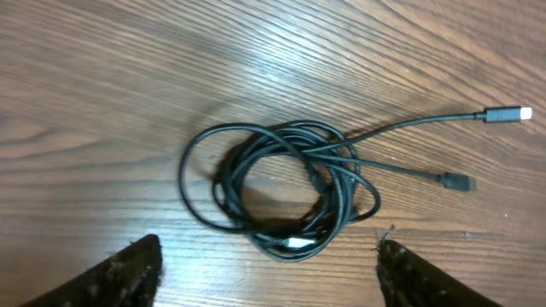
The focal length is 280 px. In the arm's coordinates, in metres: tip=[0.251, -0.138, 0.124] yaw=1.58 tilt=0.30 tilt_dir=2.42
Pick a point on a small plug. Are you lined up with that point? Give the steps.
Small plug: at (455, 182)
Spot straight below the gripper: (240, 160)
Gap right in the image ≈ 0.203 m
Gap up in the image ≈ -0.030 m
Image right, in the arm's axes = (cos(yaw), sin(yaw)) = (cos(1.58), sin(1.58)) = (-0.009, 1.000)
Image up, in the arm's axes = (-sin(yaw), cos(yaw)) = (-1.000, -0.009)
Move = gap right × image right + gap up × image up = 0.203 × (-0.009, 1.000) + (-0.030) × (-1.000, -0.009) = (0.028, 0.203) m
Goal = tip + move = (0.251, -0.138) + (0.028, 0.203) = (0.279, 0.065) m
Length of the move = √(0.028² + 0.203²) = 0.205 m
Lined up (within 0.02 m)? 0.205 ≥ 0.02, so no
